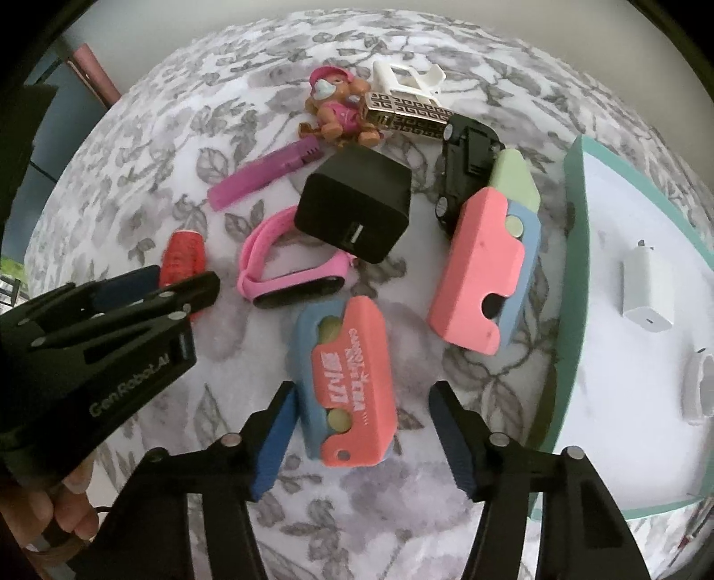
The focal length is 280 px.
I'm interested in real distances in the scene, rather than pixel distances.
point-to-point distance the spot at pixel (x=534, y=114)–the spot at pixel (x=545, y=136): 0.030 m
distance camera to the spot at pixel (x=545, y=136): 0.147 m
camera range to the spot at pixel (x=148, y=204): 0.167 m
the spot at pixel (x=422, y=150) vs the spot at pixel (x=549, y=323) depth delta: 0.027 m
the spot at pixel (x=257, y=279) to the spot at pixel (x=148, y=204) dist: 0.152 m
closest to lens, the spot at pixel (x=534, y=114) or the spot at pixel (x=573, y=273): the spot at pixel (x=573, y=273)
